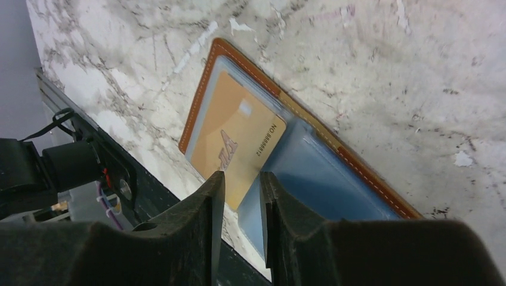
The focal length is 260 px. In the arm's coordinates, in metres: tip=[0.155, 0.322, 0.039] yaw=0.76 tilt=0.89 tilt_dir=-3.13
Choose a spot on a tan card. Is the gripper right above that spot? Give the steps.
Tan card: pixel (238, 143)
Spot straight below the gripper: (259, 168)
Gap right in the picture ≈ -0.017 m
Gap up in the picture ≈ 0.013 m
Picture right, in the arm's axes = (cos(yaw), sin(yaw)) = (cos(0.76), sin(0.76)) = (0.725, 0.689)
Picture up, in the arm's axes = (-sin(yaw), cos(yaw)) = (-0.689, 0.725)
Move = gap right * picture right + gap up * picture up = -0.017 * (0.725, 0.689) + 0.013 * (-0.689, 0.725) = (-0.021, -0.002) m
Target = tip + move = (0.155, 0.322) + (-0.021, -0.002) = (0.134, 0.320) m
Distance to move = sqrt((-0.021)^2 + (-0.002)^2) = 0.021 m
Lined up (within 0.02 m)? 0.021 >= 0.02, so no
